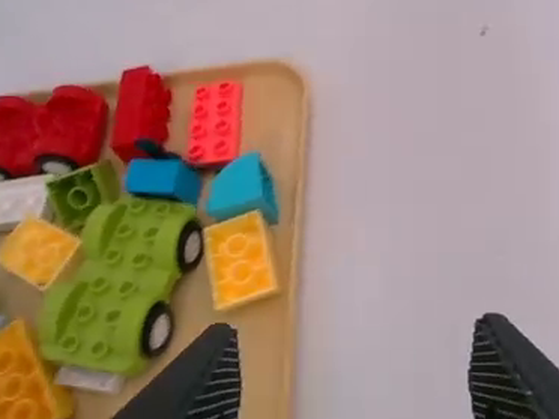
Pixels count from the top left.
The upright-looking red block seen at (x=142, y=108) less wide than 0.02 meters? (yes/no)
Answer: no
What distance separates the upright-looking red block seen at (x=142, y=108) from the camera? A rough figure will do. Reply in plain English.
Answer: Around 0.37 meters.
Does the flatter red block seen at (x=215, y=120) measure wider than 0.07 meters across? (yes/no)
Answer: no
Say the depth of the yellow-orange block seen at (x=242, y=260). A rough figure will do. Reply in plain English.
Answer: Looks like 0.31 meters.
